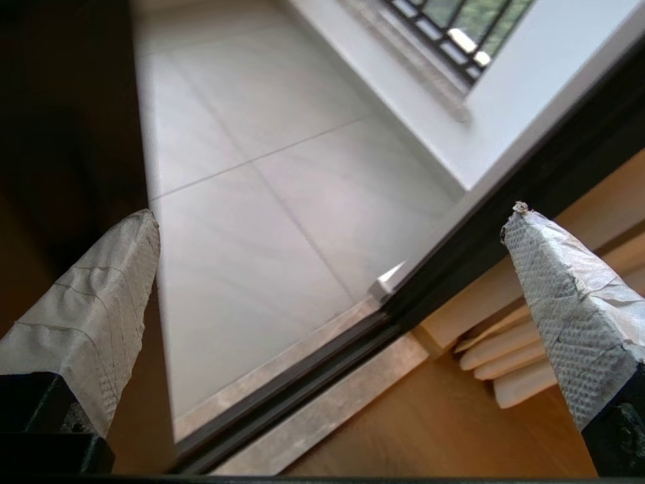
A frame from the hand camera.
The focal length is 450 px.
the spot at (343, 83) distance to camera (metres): 1.80
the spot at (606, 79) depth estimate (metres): 0.65
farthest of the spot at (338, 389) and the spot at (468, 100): spot at (468, 100)
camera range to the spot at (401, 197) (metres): 1.59
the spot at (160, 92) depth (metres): 1.51
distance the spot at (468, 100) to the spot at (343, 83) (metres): 0.55
